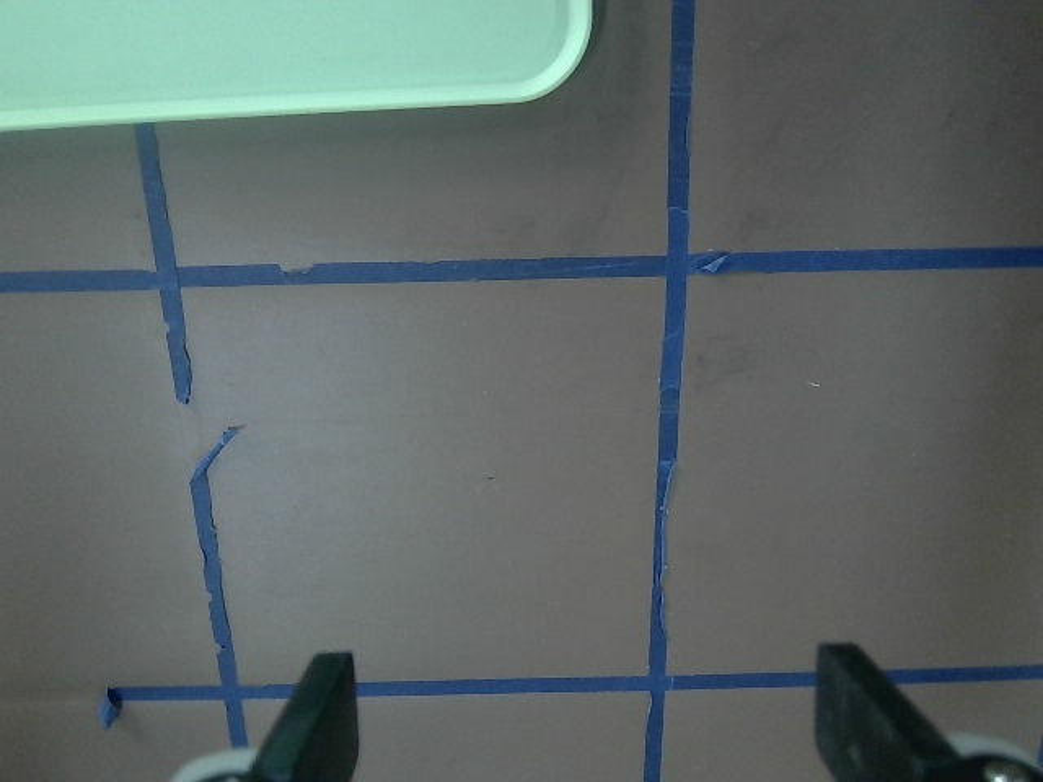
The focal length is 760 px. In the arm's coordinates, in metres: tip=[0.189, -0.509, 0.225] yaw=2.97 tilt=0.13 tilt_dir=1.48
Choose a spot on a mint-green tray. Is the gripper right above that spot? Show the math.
Mint-green tray: at (82, 61)
Spot straight below the gripper: (546, 401)
Error right in the image ~ -0.202 m
Error up in the image ~ 0.164 m
Image right, in the arm's axes = (cos(yaw), sin(yaw)) = (cos(2.97), sin(2.97)) = (-0.985, 0.171)
Image up, in the arm's axes = (-sin(yaw), cos(yaw)) = (-0.171, -0.985)
Move = error right * image right + error up * image up = -0.202 * (-0.985, 0.171) + 0.164 * (-0.171, -0.985) = (0.171, -0.196) m
Goal = tip + move = (0.189, -0.509) + (0.171, -0.196) = (0.360, -0.705) m
Length of the move = sqrt(0.171**2 + (-0.196)**2) = 0.260 m
Lined up (within 0.02 m)? 0.260 >= 0.02, so no
